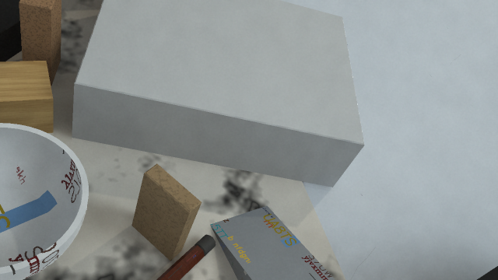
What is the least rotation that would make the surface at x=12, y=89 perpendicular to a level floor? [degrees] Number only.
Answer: 90
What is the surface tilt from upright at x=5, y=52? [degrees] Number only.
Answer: 0
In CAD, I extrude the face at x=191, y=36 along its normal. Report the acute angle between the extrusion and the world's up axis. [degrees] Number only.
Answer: 0
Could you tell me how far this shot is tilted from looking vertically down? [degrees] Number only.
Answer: 43
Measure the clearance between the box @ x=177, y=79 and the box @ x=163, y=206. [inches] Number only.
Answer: 2
